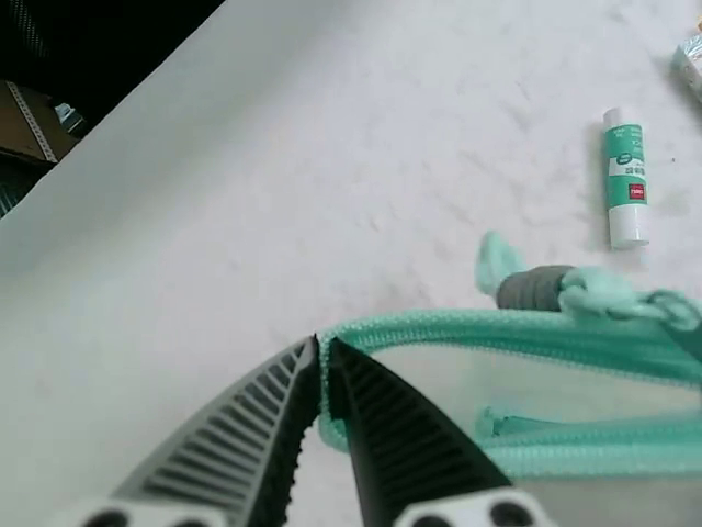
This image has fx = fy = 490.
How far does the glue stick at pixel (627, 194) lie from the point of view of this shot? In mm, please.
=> The glue stick at pixel (627, 194) sits about 282 millimetres away.
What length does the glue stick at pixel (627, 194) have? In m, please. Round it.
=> I'd put the glue stick at pixel (627, 194) at 0.08 metres.
